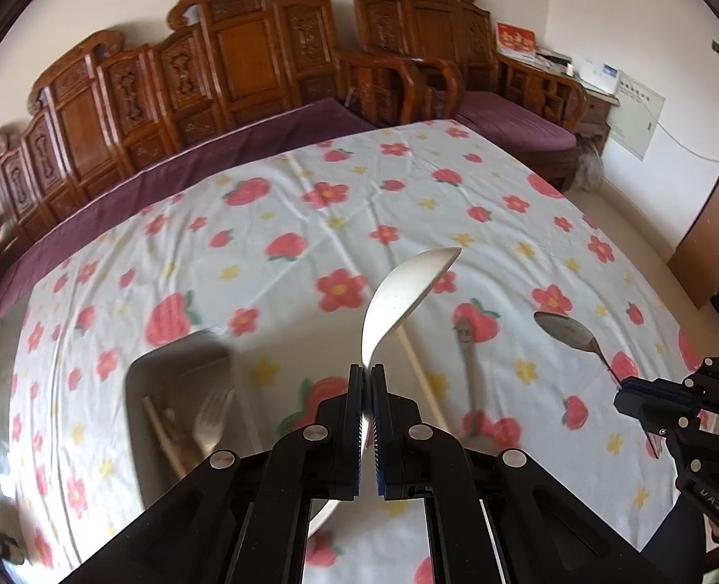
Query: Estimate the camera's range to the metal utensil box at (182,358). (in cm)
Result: 24 cm
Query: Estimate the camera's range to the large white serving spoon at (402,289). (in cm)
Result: 12 cm
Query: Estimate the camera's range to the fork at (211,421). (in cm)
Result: 21 cm
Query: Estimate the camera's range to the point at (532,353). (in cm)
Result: 26 cm
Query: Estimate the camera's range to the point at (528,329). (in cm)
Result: 27 cm
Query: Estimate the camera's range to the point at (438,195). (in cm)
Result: 41 cm
